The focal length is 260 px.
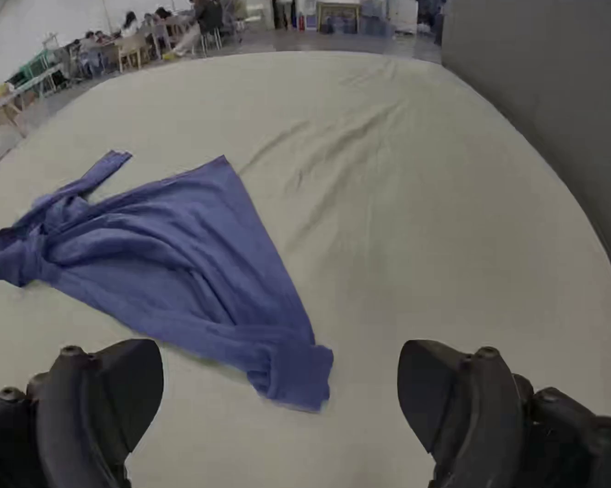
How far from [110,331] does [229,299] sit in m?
0.146

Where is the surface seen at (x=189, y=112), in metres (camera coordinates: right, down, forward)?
(-0.294, -0.338, 0.569)

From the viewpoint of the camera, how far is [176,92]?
701 millimetres

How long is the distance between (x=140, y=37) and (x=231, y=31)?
6.159 ft

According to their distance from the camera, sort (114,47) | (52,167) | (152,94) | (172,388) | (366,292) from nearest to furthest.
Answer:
(172,388)
(366,292)
(52,167)
(152,94)
(114,47)

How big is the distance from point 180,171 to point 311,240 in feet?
0.883

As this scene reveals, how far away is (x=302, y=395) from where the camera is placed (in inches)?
7.94

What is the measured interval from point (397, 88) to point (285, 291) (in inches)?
27.73

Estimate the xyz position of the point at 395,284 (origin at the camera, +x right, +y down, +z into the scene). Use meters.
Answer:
(0.097, 0.044, 0.270)

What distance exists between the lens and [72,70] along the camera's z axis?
143.90 inches

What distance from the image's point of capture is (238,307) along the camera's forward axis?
0.790 feet

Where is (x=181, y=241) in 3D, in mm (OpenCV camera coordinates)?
(-150, -1, 295)

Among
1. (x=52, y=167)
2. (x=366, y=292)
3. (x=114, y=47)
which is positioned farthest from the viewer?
(x=114, y=47)

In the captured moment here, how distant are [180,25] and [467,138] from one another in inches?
209.47

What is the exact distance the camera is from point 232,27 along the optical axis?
3.704 metres

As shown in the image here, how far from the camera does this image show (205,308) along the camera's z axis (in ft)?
0.795

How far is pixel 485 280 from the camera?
26.6cm

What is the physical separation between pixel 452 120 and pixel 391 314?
532 millimetres

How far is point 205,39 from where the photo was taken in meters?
3.568

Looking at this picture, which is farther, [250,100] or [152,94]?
[152,94]

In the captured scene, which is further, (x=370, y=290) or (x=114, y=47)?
(x=114, y=47)

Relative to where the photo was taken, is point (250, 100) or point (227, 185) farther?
point (250, 100)

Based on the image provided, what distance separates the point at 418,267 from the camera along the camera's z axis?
11.13 inches
